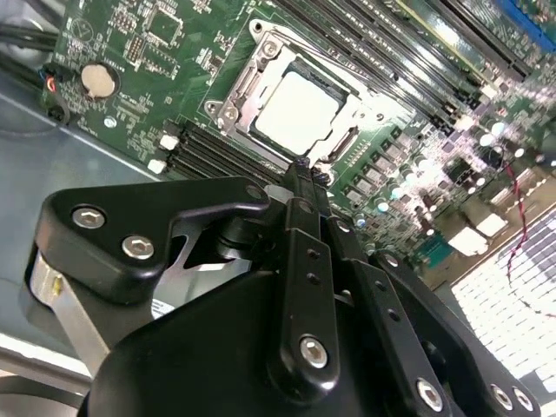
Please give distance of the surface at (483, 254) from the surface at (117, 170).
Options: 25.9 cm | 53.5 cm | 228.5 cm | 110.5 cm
25.9 cm
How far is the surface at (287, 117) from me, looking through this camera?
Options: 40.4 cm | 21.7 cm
21.7 cm
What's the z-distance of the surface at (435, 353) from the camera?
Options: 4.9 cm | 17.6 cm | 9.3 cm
9.3 cm
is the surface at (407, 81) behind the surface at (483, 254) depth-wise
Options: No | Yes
No
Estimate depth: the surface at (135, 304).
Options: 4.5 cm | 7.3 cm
7.3 cm
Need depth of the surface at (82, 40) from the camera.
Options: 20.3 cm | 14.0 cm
20.3 cm
